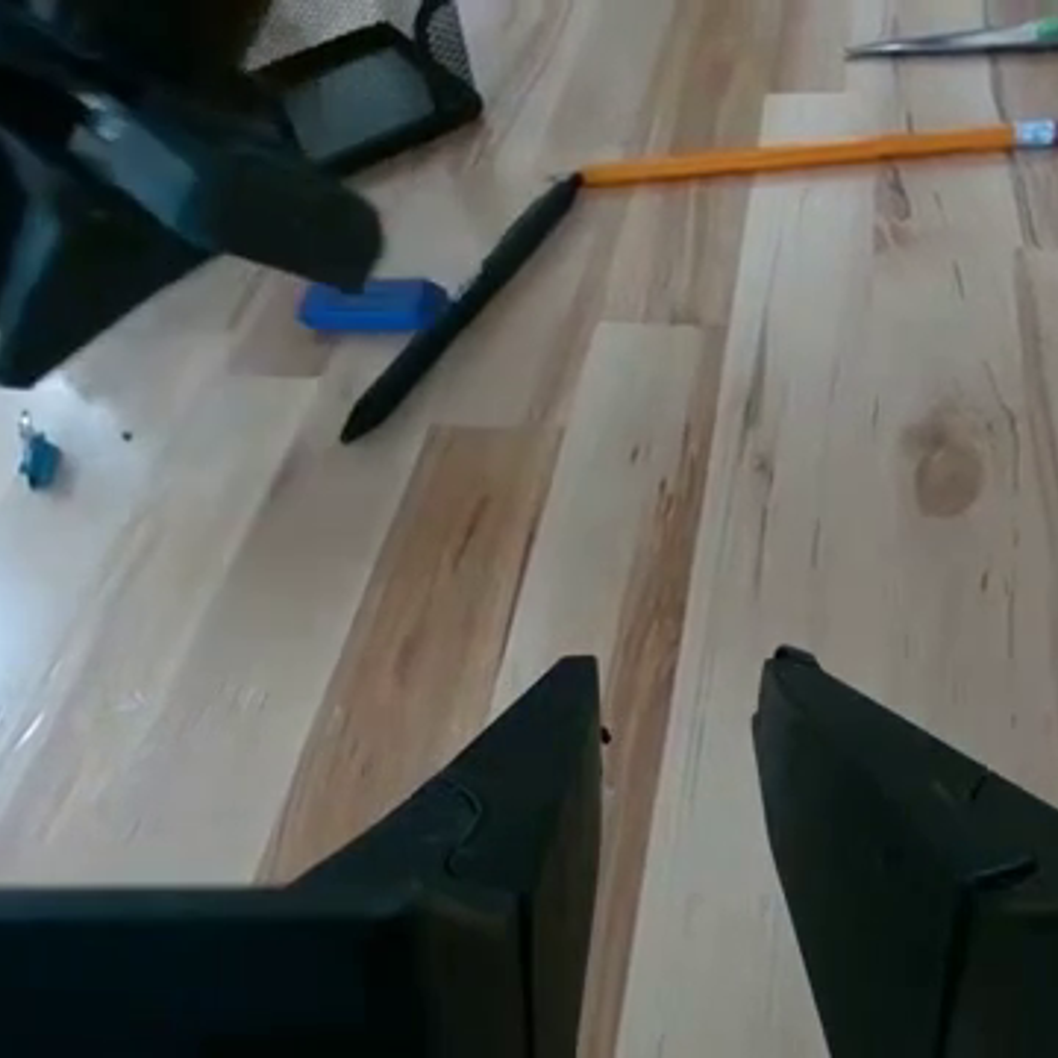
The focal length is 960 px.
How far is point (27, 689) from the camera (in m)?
0.250
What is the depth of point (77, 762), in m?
0.234
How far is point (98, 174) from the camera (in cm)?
23.4
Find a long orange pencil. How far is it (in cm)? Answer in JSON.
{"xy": [1027, 133], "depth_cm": 33.7}
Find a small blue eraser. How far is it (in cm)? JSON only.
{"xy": [395, 307], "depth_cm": 31.8}
